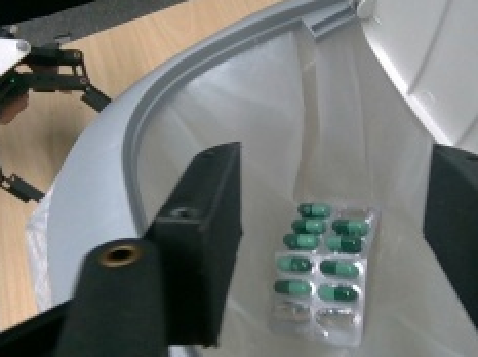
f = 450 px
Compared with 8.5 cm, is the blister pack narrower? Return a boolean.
true

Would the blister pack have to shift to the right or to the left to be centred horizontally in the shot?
left

